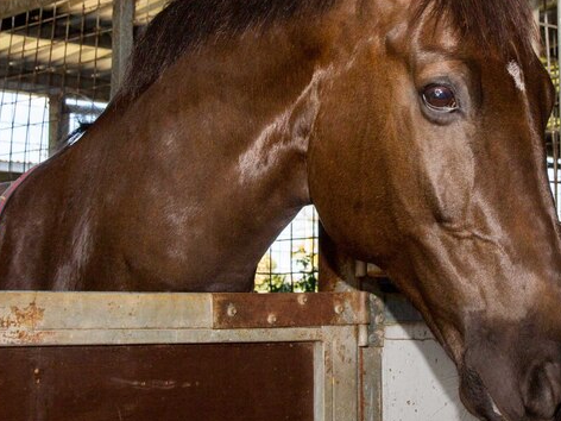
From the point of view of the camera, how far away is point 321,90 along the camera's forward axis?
1748mm

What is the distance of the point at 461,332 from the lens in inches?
58.9

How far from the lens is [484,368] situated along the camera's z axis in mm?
1405

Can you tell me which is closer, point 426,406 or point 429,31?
point 429,31

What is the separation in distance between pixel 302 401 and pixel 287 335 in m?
0.12

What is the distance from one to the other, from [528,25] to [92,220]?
100 cm

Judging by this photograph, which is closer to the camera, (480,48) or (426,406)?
(480,48)

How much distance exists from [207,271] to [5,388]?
60 centimetres

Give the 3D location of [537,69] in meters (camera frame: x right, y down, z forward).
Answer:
(0.44, -0.24, 1.59)

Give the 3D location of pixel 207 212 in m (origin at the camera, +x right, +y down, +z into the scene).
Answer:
(-0.14, 0.00, 1.84)

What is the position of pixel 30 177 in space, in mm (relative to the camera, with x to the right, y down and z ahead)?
(-623, -83, 2426)

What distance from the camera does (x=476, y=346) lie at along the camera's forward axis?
1.43 m

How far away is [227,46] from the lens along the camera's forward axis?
189 centimetres

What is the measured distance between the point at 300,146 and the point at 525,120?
45cm

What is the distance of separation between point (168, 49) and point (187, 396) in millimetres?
831

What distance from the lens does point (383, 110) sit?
1609 mm

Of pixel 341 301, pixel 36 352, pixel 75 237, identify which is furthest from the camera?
pixel 75 237

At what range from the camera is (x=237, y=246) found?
1865 millimetres

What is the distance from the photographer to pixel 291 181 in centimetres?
182

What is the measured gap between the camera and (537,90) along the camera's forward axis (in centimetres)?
159

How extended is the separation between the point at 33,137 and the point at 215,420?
25.9ft

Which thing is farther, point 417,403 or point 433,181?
point 417,403

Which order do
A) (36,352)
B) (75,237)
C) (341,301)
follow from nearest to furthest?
(36,352) → (341,301) → (75,237)
